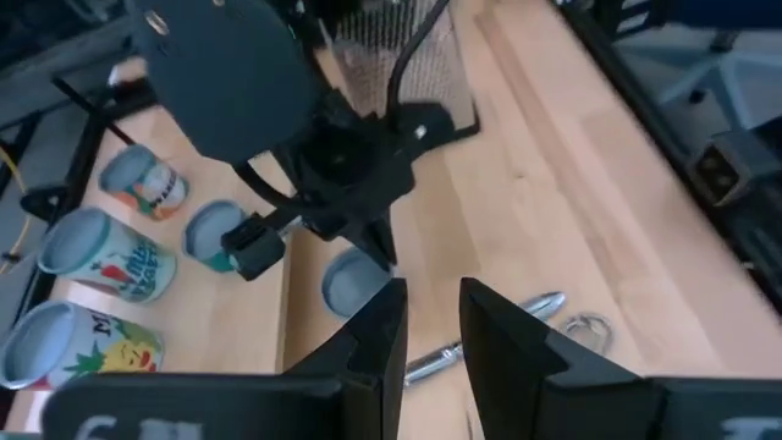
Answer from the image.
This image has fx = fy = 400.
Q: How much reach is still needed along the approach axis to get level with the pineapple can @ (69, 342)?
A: 13.6 centimetres.
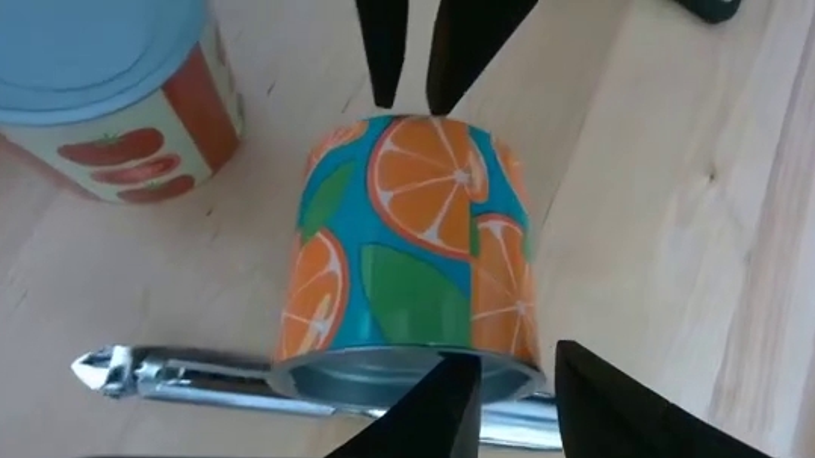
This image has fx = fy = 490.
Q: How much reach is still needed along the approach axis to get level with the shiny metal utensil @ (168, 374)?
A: 2.1 centimetres.
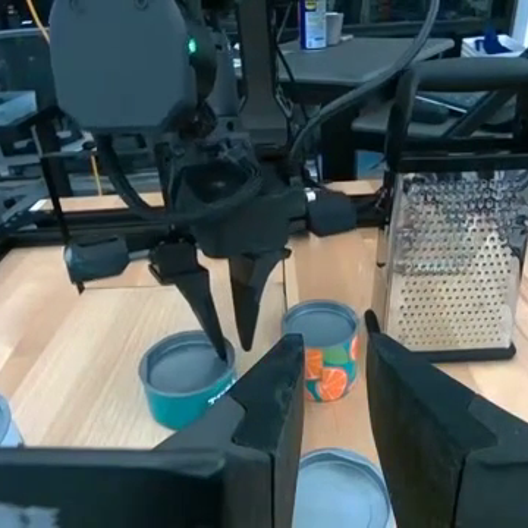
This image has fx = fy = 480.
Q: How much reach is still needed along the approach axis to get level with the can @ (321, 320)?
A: 26.4 centimetres.
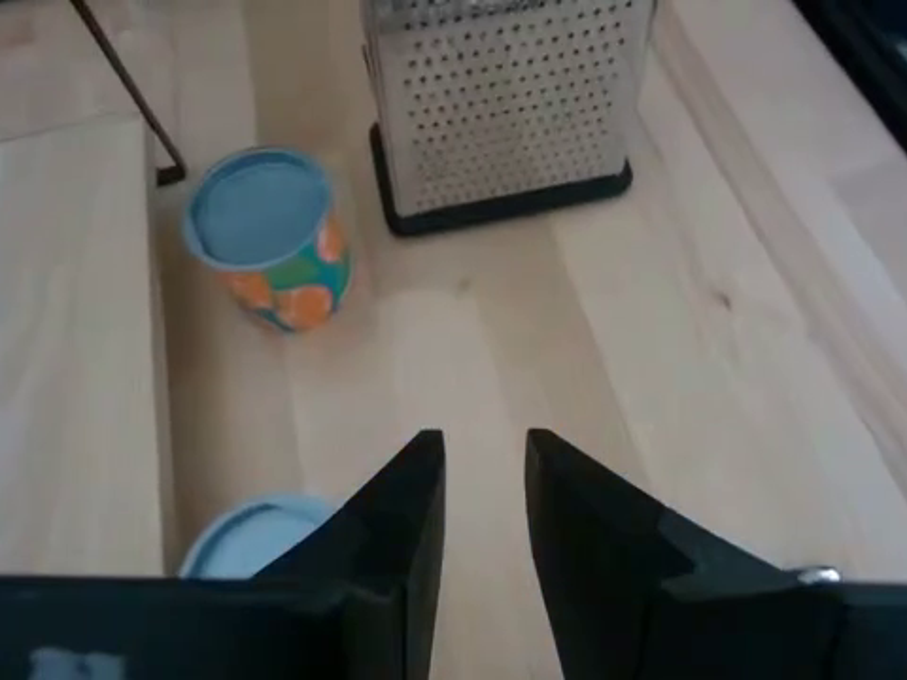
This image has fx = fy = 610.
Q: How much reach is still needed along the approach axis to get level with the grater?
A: 17.3 centimetres.
